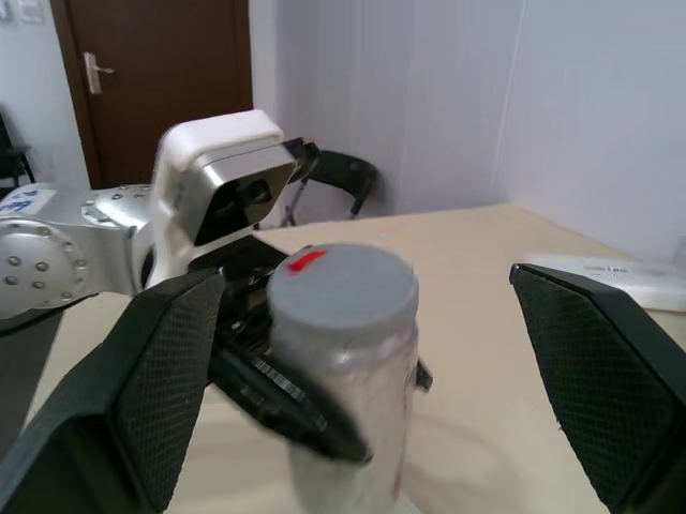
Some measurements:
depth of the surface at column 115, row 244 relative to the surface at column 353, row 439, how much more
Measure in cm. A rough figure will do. About 9 centimetres.
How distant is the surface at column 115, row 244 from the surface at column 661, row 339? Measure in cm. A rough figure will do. Best guess: 22 centimetres.
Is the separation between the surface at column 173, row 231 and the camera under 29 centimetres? yes
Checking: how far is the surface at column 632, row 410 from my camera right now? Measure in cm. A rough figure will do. About 6 centimetres.
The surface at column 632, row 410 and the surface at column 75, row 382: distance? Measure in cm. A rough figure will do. ~8 centimetres
